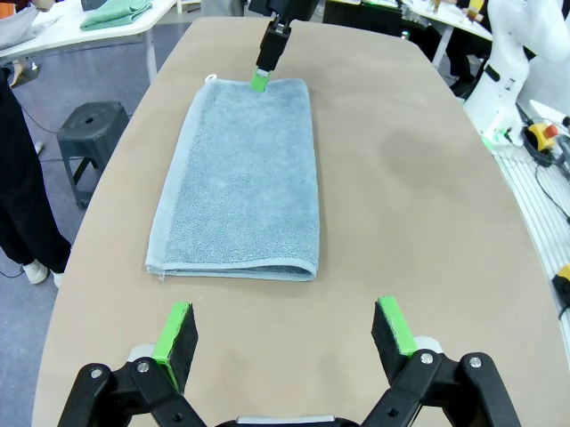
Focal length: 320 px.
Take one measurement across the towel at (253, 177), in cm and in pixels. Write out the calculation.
Physical size ~ 18.0 cm
Edge pixels: (167, 175), (316, 180)
Apparent size = sqrt((316 - 167)**2 + (180 - 175)**2) = 149 px
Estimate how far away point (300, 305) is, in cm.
29.4
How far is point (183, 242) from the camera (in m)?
0.320
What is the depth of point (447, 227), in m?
0.370
